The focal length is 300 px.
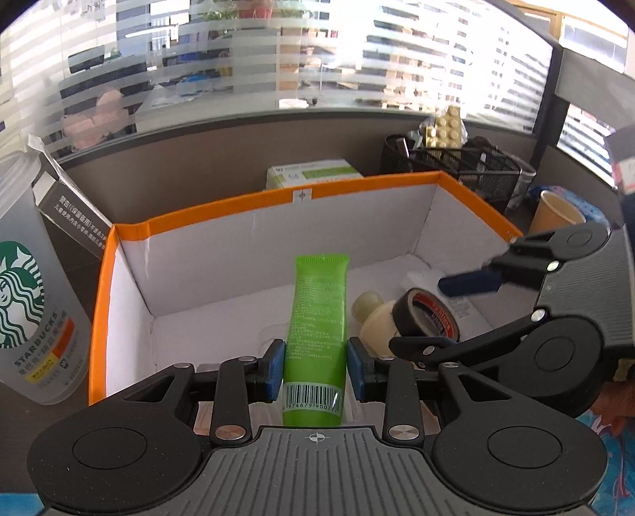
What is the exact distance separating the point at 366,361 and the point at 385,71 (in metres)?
0.32

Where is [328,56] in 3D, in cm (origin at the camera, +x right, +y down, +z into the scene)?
(1.0, -22.5, 24.7)

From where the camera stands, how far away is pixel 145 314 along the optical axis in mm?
216

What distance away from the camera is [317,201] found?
223mm

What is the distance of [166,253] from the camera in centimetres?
19.7

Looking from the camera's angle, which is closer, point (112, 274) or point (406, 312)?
point (112, 274)

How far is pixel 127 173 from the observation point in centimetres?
24.3

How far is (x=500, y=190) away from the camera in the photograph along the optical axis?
1.057 feet

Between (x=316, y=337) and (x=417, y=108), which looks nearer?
(x=316, y=337)

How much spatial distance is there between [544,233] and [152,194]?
350mm

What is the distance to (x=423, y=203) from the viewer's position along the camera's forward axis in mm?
272

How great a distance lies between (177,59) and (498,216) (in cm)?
31.7

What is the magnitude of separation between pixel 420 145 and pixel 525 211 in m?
0.28

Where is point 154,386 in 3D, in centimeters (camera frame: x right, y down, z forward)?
(-4.9, 3.3, 7.4)

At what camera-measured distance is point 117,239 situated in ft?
0.56

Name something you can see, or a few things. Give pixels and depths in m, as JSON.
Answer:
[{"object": "roll", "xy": [427, 322], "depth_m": 0.203}, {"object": "grey carton", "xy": [68, 206], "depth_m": 0.155}, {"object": "green-white packet", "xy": [314, 175], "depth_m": 0.301}, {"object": "green tube", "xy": [320, 318], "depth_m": 0.161}, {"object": "cream bottle", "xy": [373, 318], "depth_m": 0.215}, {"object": "orange-rimmed white box", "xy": [278, 197], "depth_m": 0.207}]

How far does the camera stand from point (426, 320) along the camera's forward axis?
208 millimetres

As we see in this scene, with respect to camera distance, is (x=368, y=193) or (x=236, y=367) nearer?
(x=236, y=367)
